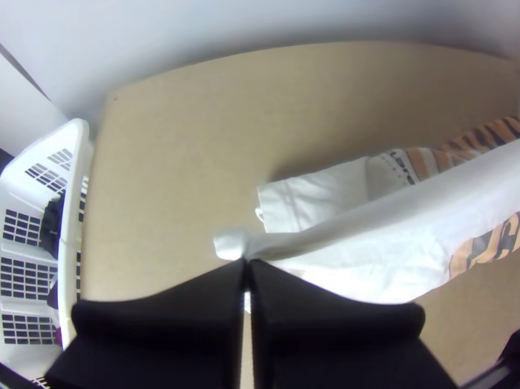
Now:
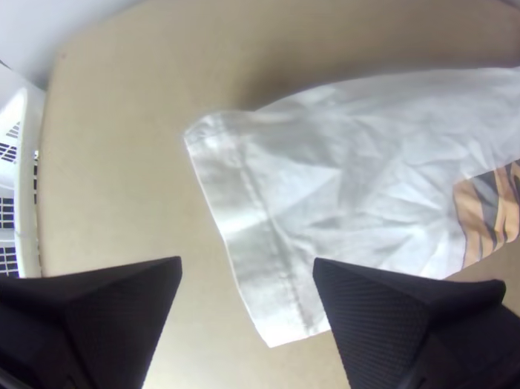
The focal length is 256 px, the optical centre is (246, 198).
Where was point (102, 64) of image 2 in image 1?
[154, 114]
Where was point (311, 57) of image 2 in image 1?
[320, 123]
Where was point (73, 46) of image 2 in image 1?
[125, 92]
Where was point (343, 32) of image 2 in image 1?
[345, 103]
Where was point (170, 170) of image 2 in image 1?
[213, 203]
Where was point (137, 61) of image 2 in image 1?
[186, 116]
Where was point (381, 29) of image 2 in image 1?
[375, 98]
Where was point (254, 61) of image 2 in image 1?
[278, 126]
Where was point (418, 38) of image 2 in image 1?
[404, 103]
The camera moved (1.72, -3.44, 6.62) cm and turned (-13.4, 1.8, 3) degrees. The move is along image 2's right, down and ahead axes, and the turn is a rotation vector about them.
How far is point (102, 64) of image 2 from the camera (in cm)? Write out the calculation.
In image 1: (154, 114)
Lens distortion: too large to triangulate
Depth by eye ≈ 24.1 cm
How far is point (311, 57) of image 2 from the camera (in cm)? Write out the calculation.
In image 1: (320, 123)
Lens distortion: too large to triangulate
Depth by eye ≈ 19.8 cm
